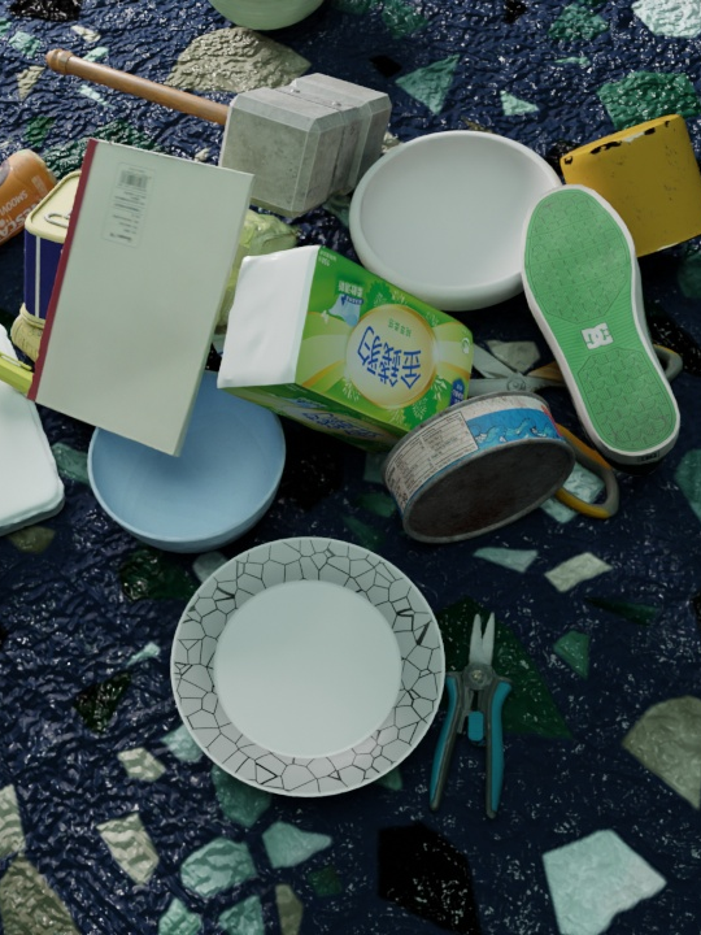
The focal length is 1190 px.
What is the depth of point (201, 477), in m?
0.888
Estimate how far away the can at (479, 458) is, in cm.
85.8
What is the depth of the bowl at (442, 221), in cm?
100.2
